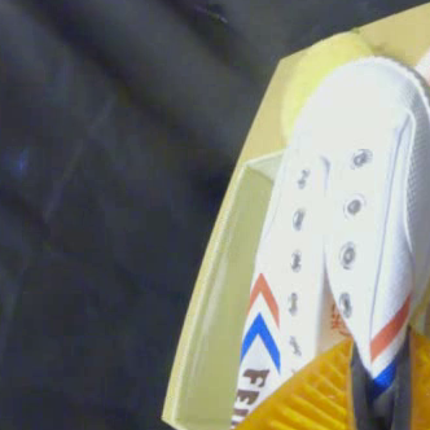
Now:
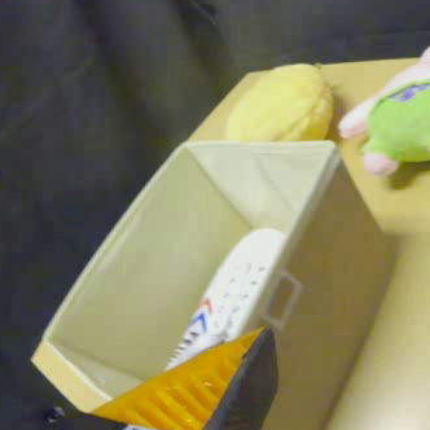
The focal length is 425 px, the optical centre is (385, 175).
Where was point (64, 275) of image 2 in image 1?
[163, 316]
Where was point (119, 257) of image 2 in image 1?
[218, 301]
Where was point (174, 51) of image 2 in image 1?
[195, 60]
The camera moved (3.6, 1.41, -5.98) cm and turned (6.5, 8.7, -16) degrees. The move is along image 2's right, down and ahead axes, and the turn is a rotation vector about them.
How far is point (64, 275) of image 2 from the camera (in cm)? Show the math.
In image 1: (163, 316)
Lens distortion: too large to triangulate
Estimated depth ≈ 71.4 cm
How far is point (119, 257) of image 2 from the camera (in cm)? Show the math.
In image 1: (218, 301)
Lens distortion: too large to triangulate
Estimated depth ≈ 32.9 cm
